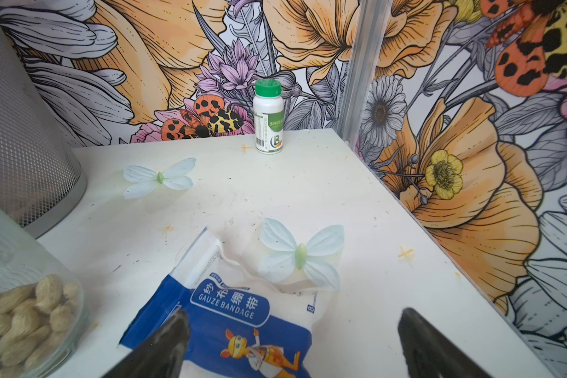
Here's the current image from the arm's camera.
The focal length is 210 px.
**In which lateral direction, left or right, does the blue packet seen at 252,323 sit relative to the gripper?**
The blue packet seen at 252,323? left.

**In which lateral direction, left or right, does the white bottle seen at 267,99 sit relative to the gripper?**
The white bottle seen at 267,99? left.

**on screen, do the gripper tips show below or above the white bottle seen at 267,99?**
In the picture, the gripper tips are below the white bottle seen at 267,99.

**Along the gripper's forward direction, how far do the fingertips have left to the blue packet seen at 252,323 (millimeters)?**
33 mm along the approach axis.

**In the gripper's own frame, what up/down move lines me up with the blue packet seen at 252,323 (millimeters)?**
Shift 52 mm down.

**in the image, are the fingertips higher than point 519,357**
Yes.

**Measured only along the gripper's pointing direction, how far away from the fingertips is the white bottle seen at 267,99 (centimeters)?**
About 29.6 cm along the axis.

